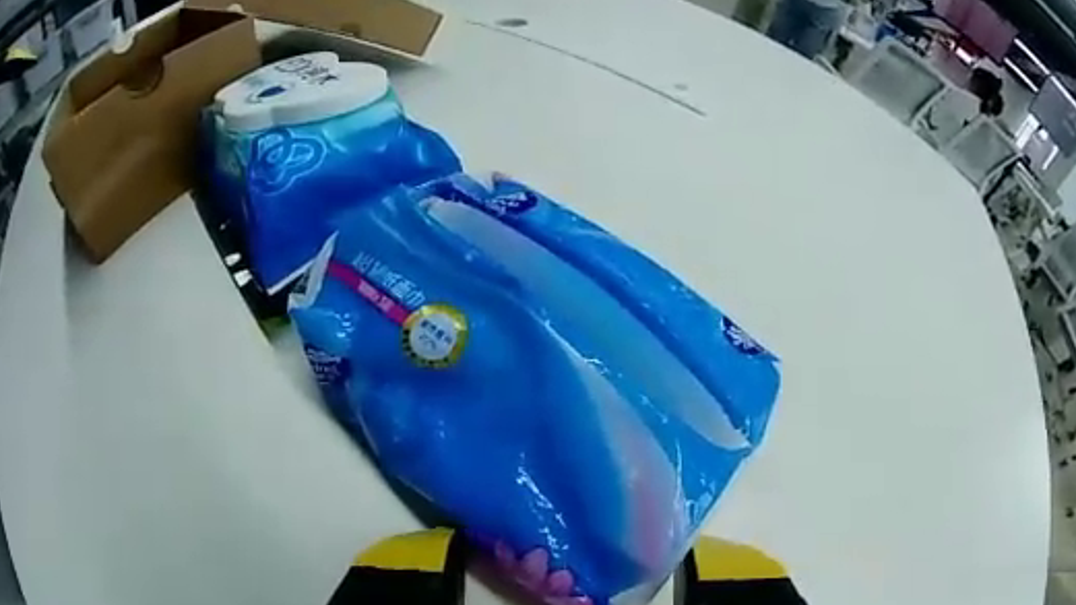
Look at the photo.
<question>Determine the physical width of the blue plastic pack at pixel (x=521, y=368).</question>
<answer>about 0.089 metres</answer>
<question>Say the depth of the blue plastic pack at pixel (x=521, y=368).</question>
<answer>about 0.102 metres</answer>
